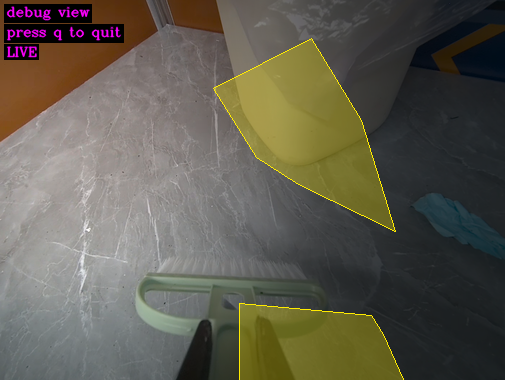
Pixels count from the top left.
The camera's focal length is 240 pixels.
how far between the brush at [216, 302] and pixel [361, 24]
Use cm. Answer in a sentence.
The distance separating the brush at [216, 302] and pixel [361, 24] is roughly 16.6cm.

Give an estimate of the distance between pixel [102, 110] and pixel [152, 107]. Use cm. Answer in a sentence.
The direct distance between pixel [102, 110] and pixel [152, 107] works out to 12.7cm.

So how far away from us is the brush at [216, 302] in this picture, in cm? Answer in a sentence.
The depth of the brush at [216, 302] is 10.0cm.

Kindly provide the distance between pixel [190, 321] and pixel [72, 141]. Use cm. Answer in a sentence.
The distance of pixel [190, 321] from pixel [72, 141] is about 51.4cm.

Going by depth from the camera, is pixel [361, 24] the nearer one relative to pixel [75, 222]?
yep

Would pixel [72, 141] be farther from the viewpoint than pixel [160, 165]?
yep

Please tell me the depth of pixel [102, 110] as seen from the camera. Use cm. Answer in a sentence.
From the lens, pixel [102, 110] is about 50.6cm away.

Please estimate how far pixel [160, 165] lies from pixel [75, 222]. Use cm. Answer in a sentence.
Pixel [160, 165] and pixel [75, 222] sit about 14.6cm from each other.

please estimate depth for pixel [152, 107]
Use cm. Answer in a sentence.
Pixel [152, 107] appears at a camera distance of 47.8cm.

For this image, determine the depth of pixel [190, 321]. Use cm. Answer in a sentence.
From where the picture was taken, pixel [190, 321] is about 9.3cm away.

